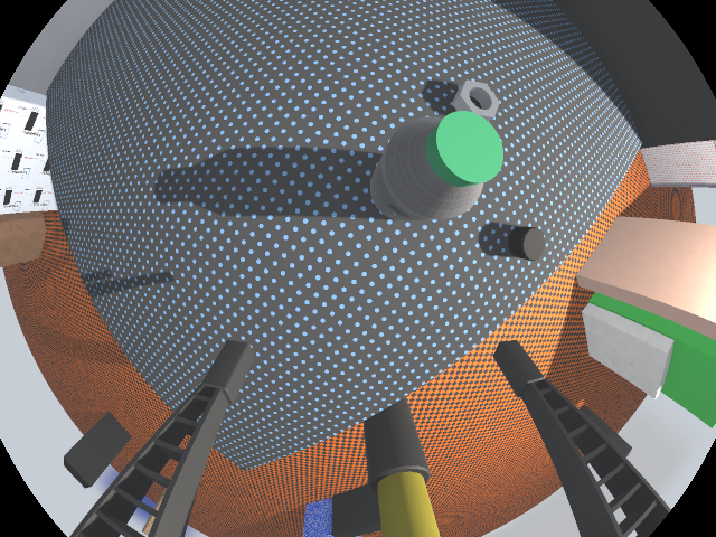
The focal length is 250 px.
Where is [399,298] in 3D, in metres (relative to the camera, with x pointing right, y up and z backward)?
(0.038, -0.027, -0.220)

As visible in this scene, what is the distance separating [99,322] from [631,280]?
9.777 ft

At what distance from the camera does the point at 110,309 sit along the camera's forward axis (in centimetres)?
21.1

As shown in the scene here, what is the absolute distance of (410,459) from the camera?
25.8cm

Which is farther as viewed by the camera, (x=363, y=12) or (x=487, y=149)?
(x=363, y=12)

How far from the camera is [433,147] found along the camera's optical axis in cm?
8.2

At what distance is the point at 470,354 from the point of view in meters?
1.03

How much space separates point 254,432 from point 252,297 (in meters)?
0.19

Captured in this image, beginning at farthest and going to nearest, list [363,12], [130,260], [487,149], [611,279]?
1. [611,279]
2. [130,260]
3. [363,12]
4. [487,149]

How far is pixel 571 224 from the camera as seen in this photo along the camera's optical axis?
0.21 metres

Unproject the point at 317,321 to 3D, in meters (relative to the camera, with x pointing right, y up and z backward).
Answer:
(-0.038, -0.049, -0.221)

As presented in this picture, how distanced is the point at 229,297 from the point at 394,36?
12.38 inches

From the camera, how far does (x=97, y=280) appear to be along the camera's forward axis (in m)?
0.20

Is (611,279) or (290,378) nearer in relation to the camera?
(290,378)

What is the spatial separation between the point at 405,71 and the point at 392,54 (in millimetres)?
25

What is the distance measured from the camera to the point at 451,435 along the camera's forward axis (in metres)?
1.13

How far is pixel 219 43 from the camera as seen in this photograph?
0.531 feet
